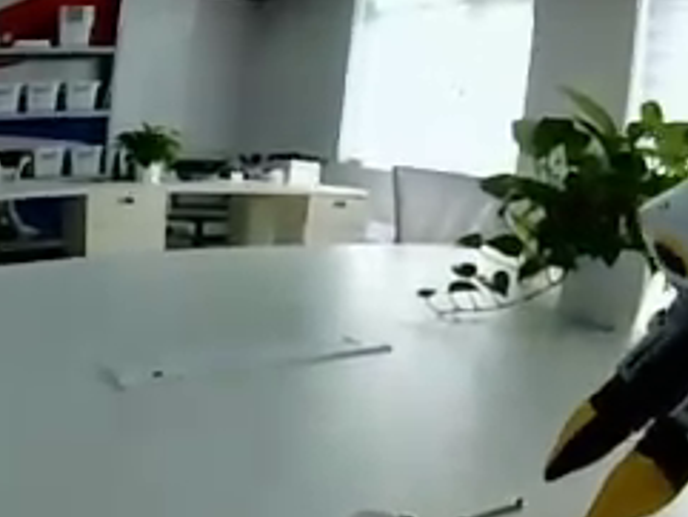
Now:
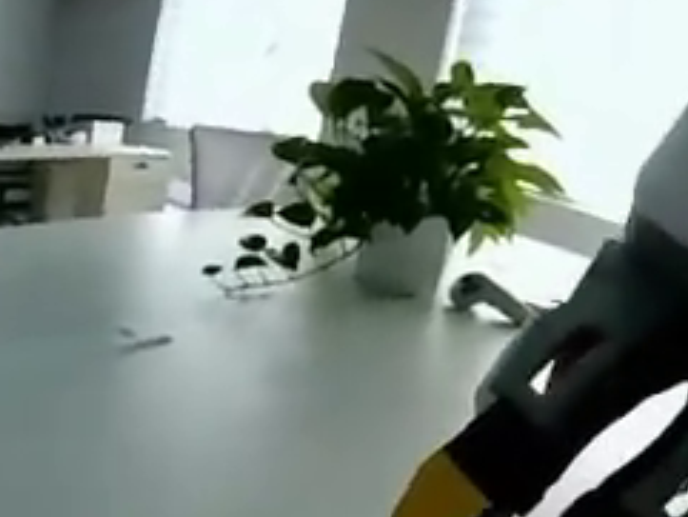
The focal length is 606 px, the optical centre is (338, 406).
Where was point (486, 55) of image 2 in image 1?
[669, 95]
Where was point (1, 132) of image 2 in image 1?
[198, 167]
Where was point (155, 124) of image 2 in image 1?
[351, 165]
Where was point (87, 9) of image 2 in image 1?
[275, 53]
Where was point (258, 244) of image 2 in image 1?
[469, 271]
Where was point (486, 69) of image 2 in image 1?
[672, 109]
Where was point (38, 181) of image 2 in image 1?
[237, 214]
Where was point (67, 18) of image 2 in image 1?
[256, 61]
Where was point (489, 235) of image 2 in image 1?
hidden
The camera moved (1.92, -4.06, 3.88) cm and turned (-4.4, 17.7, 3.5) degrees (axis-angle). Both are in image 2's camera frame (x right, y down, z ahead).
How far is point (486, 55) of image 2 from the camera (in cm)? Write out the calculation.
In image 1: (669, 95)
Lens distortion: too large to triangulate
Depth ≈ 234.1 cm
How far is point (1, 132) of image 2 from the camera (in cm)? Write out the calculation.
In image 1: (198, 167)
Lens distortion: too large to triangulate
Depth ≈ 300.8 cm
